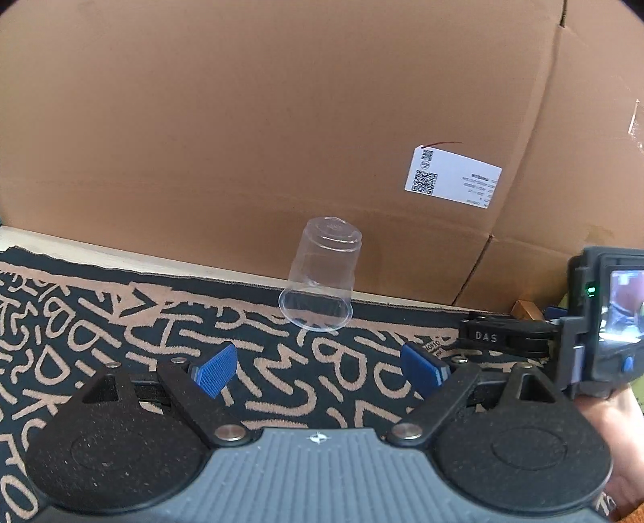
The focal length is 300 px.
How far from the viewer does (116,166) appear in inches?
8.42

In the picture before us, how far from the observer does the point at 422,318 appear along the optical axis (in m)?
0.27

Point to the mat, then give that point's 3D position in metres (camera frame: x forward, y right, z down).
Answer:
(101,322), at (0.200, -0.181, 0.044)

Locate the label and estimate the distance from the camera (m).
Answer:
(453, 179), 0.213 m

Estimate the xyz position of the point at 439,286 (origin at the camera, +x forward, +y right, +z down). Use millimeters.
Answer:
(281, 122, 16)

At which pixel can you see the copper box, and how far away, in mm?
[527, 310], 274 mm

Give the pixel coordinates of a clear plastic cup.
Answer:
[322, 274]

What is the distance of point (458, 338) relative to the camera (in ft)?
0.78

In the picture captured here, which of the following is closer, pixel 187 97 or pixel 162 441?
pixel 162 441

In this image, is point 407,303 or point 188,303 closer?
point 188,303

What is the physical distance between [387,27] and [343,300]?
8.46 inches

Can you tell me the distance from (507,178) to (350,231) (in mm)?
145

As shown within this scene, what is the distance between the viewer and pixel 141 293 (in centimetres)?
23.5

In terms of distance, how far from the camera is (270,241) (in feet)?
0.84

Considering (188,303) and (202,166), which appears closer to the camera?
(202,166)

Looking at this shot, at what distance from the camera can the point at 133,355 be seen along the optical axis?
18.5 cm

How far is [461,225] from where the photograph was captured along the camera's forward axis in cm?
23.9

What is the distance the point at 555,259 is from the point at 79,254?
0.53m

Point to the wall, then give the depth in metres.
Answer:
(282, 121), 0.194 metres

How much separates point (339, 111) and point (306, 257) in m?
0.11

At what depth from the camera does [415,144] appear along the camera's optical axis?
19.9 centimetres

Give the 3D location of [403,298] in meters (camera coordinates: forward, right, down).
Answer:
(0.293, 0.088, 0.029)
